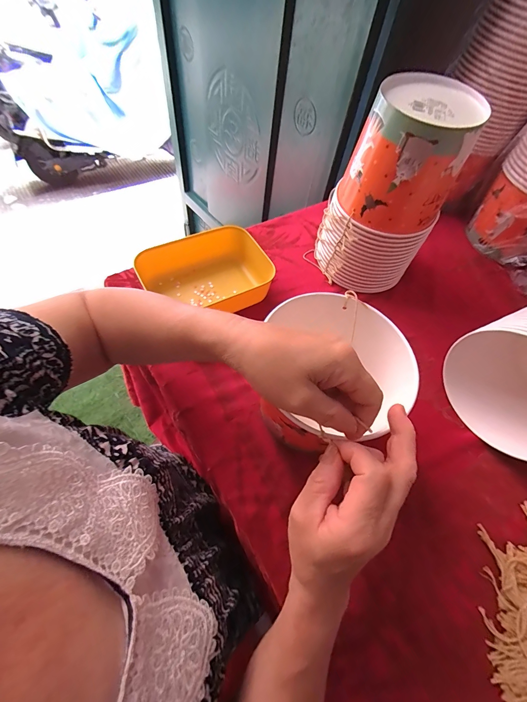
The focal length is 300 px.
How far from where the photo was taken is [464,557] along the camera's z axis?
338mm

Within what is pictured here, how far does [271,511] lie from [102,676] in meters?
0.206

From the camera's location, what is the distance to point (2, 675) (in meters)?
0.139

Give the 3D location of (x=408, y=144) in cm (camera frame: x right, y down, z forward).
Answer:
(16.9, -24.1, 35.1)

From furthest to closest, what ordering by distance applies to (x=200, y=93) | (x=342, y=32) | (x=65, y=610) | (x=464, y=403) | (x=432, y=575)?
(x=200, y=93)
(x=342, y=32)
(x=464, y=403)
(x=432, y=575)
(x=65, y=610)

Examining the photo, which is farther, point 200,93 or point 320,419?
point 200,93

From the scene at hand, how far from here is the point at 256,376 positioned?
212 millimetres

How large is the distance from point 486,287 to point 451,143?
32.6 centimetres

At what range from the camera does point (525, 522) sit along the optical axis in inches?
14.27

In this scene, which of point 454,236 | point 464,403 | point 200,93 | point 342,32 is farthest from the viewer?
point 200,93

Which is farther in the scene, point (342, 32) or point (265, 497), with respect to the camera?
point (342, 32)

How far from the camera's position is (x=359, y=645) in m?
0.293

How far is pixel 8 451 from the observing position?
17.9 centimetres

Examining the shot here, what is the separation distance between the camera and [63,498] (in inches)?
7.85

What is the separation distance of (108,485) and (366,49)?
709mm

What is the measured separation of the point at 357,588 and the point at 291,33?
91.6 centimetres

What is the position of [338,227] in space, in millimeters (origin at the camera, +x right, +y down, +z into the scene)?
(118, -195, 477)

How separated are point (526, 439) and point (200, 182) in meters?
1.266

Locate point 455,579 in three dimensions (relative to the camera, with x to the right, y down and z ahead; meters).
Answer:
(0.208, 0.248, 0.328)

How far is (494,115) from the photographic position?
20.55 inches

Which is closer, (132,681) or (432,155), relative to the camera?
(132,681)

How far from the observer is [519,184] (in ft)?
1.701

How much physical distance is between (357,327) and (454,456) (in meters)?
0.226
